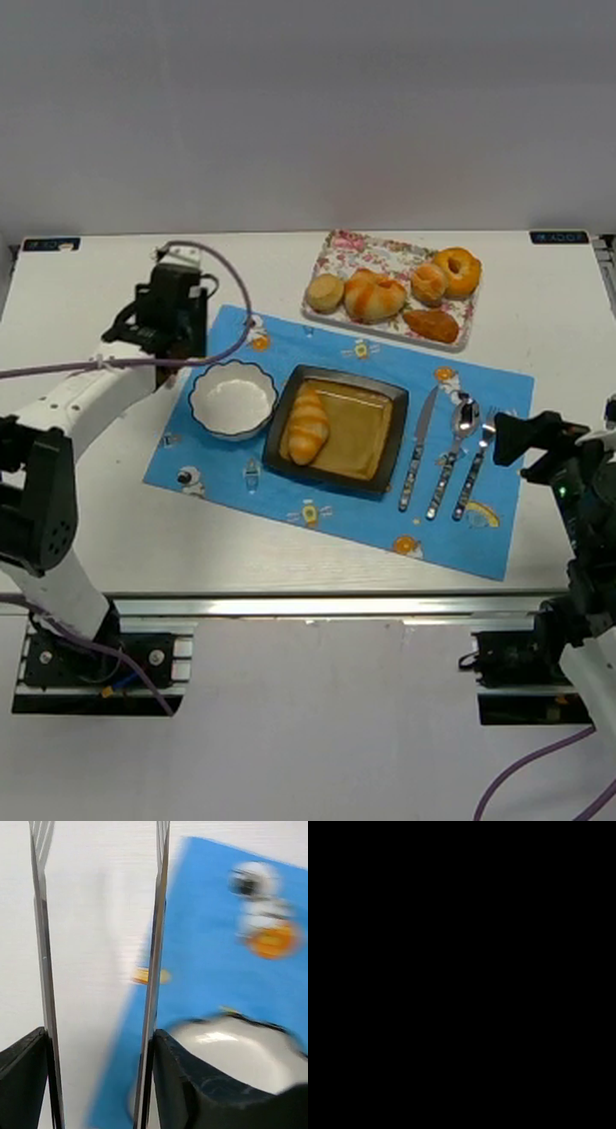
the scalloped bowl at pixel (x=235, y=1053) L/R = Right.
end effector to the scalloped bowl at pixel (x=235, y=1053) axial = 0.044 m.
